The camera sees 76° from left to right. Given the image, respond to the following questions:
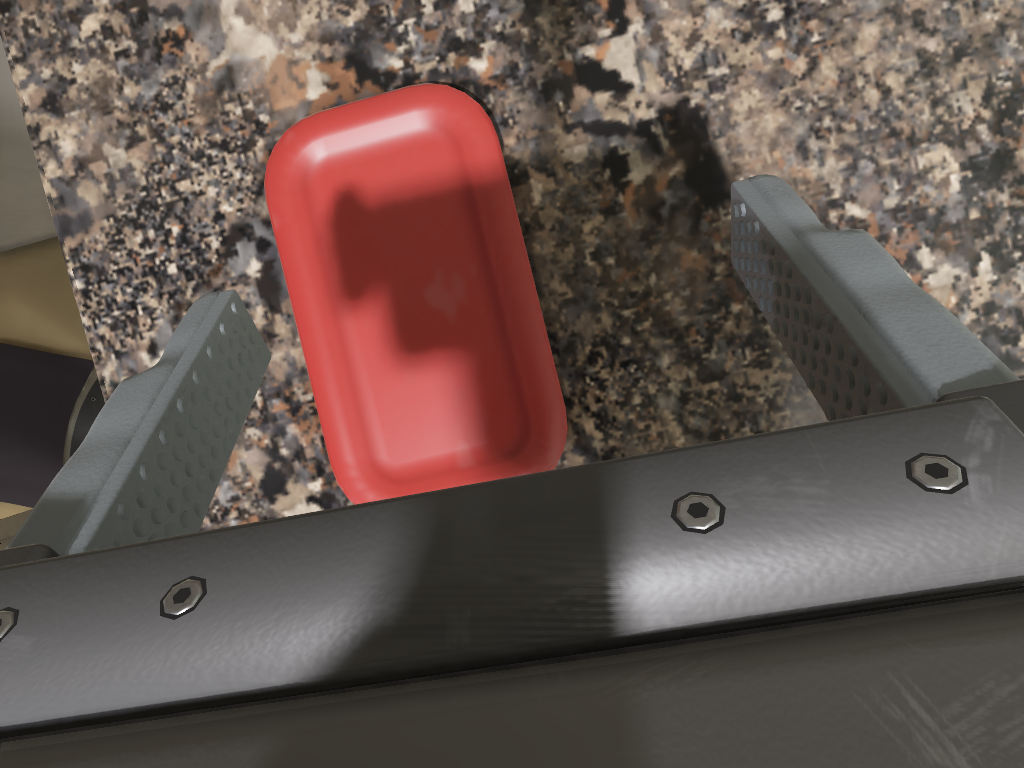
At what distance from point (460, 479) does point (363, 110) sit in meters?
0.152

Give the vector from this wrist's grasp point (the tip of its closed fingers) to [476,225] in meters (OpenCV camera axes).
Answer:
(-0.008, -0.038, 0.113)

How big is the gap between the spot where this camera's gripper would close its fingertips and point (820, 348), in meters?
0.075

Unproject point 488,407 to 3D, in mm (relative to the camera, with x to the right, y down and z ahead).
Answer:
(-9, 9, 264)

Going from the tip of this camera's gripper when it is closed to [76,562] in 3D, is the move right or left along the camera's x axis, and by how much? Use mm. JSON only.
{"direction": "left", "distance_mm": 41}

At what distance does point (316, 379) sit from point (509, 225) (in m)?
0.099

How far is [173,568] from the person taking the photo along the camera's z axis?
6.8 centimetres

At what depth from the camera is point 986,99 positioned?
26.4 centimetres

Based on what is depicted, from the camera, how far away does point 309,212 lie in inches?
10.57

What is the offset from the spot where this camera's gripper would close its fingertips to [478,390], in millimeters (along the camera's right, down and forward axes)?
(-7, 27, 114)

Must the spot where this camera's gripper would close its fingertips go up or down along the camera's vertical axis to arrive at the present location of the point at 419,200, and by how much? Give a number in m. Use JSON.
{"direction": "up", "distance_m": 0.049}

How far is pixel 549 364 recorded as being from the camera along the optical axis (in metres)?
0.258

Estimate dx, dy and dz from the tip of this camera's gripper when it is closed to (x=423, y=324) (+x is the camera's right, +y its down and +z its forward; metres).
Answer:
(-0.029, 0.001, 0.115)

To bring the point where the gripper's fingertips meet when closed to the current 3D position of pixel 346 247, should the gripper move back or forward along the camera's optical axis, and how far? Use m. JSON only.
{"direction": "forward", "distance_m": 0.117}

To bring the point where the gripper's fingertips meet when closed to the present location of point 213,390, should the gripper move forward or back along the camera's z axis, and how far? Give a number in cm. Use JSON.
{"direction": "back", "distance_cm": 1.9}

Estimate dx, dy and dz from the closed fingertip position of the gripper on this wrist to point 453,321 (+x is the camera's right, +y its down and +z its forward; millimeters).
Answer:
(-17, 0, 114)

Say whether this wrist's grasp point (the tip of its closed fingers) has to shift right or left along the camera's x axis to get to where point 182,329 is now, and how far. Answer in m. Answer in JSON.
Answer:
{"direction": "left", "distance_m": 0.063}

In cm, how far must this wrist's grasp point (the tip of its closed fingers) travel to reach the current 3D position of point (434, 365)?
11.9

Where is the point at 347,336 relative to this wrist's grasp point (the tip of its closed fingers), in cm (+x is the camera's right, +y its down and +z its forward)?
(-6.0, 0.6, 11.7)

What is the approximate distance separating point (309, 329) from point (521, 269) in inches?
3.48
